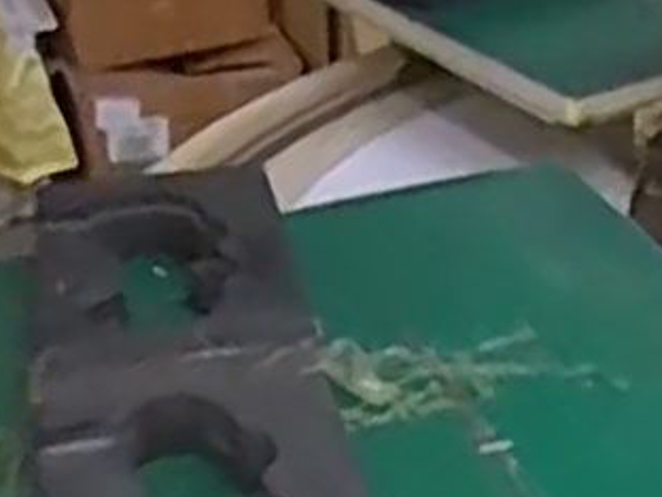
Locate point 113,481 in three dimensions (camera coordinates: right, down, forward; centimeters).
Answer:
(-9.0, 9.7, 63.5)

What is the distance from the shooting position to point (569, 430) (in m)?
0.69

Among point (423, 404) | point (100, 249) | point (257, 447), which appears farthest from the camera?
point (100, 249)

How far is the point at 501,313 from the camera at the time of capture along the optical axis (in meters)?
0.76

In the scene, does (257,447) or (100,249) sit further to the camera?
(100,249)

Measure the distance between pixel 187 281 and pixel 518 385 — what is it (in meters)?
0.19

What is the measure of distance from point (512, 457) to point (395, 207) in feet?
0.78

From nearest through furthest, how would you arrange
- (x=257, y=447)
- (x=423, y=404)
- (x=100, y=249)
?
1. (x=257, y=447)
2. (x=423, y=404)
3. (x=100, y=249)

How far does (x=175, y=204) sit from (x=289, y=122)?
1.432 ft

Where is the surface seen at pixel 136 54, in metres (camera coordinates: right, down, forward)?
(-0.300, -0.301, 2.421)

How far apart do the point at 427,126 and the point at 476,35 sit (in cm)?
8.2

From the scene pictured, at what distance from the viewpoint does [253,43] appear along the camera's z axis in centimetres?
243.9

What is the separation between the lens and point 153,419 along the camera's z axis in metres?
0.67

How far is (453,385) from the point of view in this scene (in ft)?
2.38

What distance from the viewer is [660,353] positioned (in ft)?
2.35

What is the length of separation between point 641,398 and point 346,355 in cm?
14.1

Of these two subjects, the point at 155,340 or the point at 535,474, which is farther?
the point at 155,340

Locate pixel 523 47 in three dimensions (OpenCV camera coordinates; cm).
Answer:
(15.2, -15.8, 120.3)

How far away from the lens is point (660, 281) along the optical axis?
29.78 inches

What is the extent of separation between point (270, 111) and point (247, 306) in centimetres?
57.0

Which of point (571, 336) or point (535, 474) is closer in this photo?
point (535, 474)

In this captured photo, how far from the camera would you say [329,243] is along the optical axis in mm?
835

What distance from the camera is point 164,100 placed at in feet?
8.03
